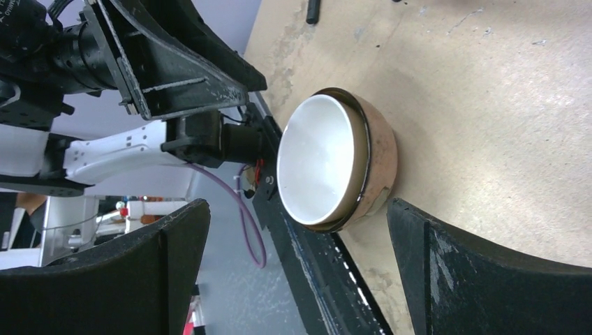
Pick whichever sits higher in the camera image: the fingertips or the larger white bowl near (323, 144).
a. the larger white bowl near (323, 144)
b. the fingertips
a. the larger white bowl near (323, 144)
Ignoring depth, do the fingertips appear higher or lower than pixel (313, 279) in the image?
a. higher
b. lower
a. higher
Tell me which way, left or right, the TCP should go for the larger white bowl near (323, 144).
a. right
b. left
a. right
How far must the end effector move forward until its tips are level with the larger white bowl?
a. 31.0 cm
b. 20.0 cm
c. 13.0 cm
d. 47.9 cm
c. 13.0 cm
